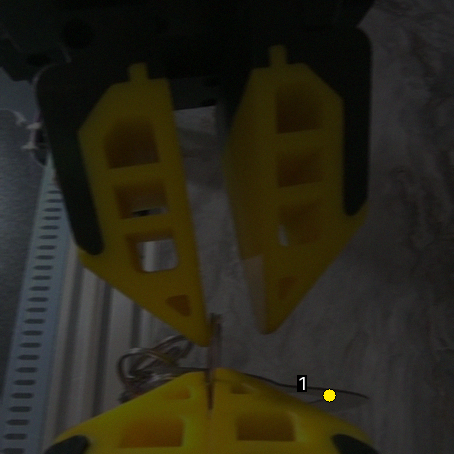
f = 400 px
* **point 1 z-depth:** 34.5cm.
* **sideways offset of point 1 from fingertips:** Right by 10.9cm.
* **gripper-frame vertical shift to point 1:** Down by 19.7cm.
